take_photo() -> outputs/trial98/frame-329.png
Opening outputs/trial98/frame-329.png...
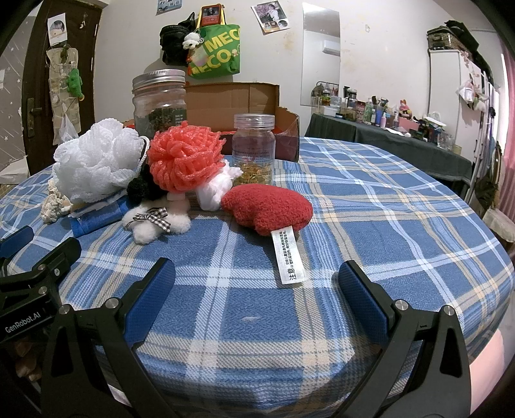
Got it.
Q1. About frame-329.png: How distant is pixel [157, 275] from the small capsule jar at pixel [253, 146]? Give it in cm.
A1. 13.7 centimetres

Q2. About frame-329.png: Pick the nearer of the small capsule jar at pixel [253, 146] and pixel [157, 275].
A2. pixel [157, 275]

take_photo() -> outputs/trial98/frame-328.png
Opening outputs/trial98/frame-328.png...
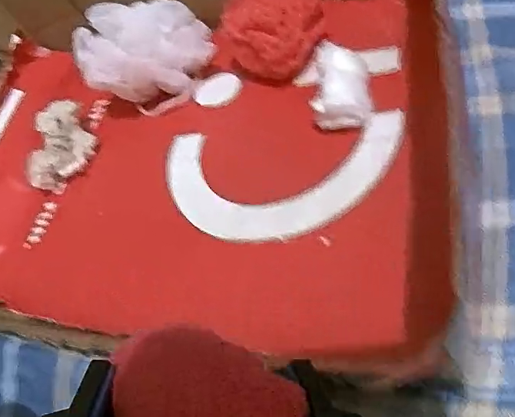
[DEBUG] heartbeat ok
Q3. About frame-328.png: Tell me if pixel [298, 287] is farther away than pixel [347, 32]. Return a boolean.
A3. false

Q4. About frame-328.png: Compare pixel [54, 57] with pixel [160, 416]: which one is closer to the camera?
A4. pixel [160, 416]

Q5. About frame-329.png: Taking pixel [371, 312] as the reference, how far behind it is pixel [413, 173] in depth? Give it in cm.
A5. 20.9 centimetres

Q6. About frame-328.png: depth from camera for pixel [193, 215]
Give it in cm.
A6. 24.9 centimetres

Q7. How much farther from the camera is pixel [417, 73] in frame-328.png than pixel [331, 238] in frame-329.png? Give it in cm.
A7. 10.3 centimetres

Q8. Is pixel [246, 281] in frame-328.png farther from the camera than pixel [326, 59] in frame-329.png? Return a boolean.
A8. false

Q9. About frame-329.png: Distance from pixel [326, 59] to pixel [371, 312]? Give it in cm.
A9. 157.8 centimetres

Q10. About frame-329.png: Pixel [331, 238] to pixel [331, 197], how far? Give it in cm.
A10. 6.7 centimetres

